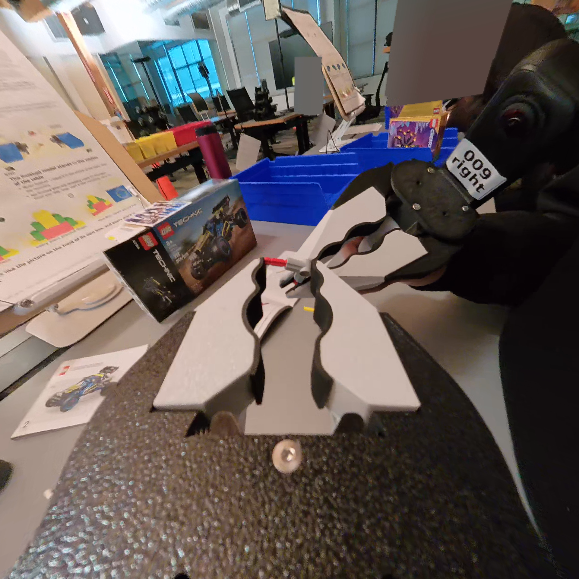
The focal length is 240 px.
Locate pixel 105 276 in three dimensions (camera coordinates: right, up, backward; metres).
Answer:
(-0.411, 0.029, -0.543)

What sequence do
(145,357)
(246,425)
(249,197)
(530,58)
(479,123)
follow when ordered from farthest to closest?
(249,197) > (246,425) > (479,123) > (530,58) > (145,357)

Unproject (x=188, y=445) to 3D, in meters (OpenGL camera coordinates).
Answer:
(-0.022, -0.033, -0.052)

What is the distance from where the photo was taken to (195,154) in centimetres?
210.4

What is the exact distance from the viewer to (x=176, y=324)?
0.293 feet

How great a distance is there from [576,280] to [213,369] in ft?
0.886

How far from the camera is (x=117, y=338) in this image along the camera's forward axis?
0.390 meters

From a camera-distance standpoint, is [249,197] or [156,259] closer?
[156,259]

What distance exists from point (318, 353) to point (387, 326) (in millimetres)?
29

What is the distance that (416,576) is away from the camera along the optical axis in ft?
0.120

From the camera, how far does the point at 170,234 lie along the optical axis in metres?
0.368

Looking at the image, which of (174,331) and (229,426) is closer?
(229,426)

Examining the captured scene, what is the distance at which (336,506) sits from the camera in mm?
43

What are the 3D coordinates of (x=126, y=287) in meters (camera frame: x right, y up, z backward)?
(-0.235, 0.003, -0.350)

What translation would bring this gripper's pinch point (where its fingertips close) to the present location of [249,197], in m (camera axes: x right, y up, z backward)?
(-0.099, 0.214, -0.449)

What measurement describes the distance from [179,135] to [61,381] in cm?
208.5

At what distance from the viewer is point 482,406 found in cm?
22.8

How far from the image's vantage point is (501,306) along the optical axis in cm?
30.8

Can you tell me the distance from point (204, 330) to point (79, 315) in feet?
1.698

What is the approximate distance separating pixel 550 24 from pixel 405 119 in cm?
51.0

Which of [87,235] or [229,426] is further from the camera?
[87,235]

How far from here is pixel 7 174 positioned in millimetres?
332

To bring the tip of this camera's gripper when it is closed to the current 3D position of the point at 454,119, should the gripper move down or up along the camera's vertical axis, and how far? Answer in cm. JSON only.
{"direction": "up", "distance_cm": 59.3}

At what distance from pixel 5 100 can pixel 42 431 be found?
17.80 inches

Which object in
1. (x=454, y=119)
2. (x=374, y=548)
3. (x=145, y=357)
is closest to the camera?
(x=374, y=548)

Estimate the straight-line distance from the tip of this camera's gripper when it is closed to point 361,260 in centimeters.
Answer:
4.8

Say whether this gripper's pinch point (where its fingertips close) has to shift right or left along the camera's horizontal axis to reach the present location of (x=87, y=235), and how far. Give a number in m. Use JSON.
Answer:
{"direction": "left", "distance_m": 0.314}
